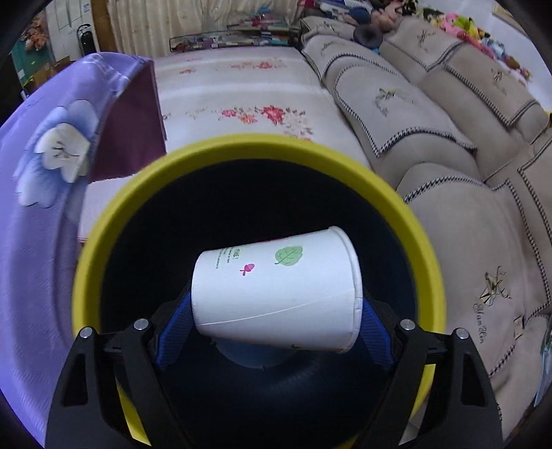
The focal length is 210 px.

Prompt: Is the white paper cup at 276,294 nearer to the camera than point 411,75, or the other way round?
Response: white paper cup at 276,294

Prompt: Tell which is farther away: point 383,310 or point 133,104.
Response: point 133,104

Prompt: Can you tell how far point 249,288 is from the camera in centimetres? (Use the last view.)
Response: 9.9

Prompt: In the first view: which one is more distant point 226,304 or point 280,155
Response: point 280,155

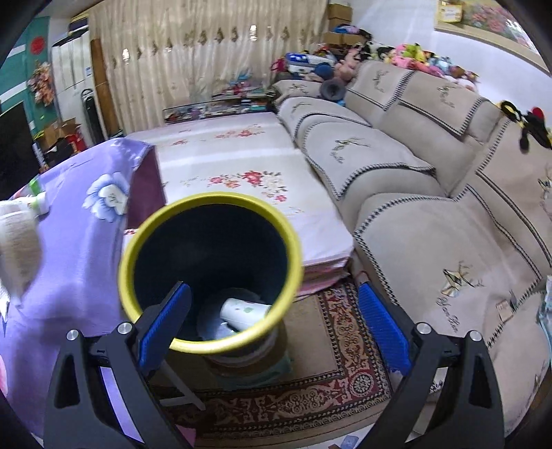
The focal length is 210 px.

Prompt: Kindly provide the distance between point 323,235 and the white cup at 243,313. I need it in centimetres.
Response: 60.1

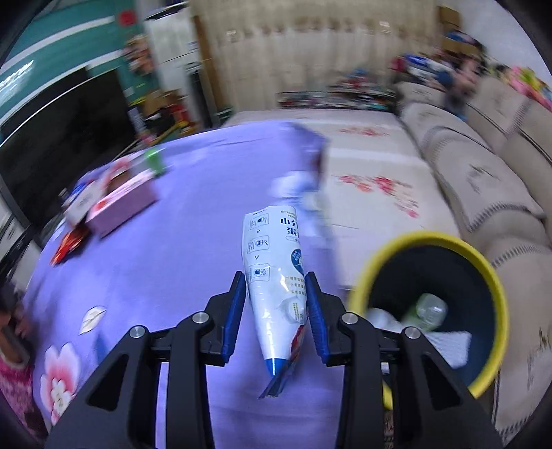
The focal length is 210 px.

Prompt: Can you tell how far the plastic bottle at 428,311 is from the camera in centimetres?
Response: 24.4

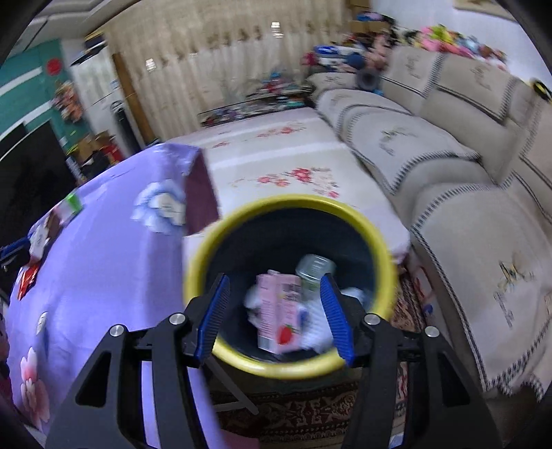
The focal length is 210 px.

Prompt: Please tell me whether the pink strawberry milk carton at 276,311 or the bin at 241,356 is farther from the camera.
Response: pink strawberry milk carton

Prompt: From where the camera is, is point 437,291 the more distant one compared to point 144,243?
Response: Yes.

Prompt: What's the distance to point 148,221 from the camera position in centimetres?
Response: 24.7

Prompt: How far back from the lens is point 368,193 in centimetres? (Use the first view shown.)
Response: 14.8

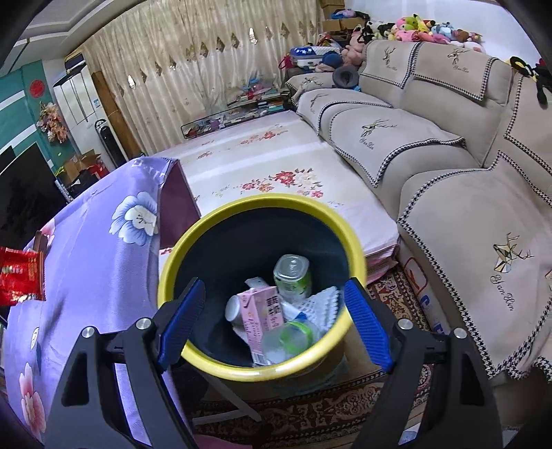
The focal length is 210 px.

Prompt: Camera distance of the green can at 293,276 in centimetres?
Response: 30.6

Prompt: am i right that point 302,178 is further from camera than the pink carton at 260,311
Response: Yes.

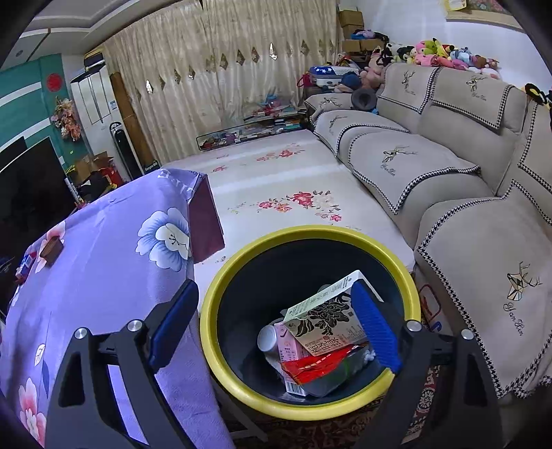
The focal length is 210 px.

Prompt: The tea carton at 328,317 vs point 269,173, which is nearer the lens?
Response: tea carton at 328,317

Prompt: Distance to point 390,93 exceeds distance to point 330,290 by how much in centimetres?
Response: 109.9

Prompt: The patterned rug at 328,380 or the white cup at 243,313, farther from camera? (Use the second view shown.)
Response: patterned rug

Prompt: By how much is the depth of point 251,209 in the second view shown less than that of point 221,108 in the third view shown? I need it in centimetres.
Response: 207.8

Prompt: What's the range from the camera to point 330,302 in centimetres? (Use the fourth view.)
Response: 9.7

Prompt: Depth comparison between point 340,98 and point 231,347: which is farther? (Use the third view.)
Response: point 340,98

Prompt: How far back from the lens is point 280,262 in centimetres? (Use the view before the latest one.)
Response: 32.8

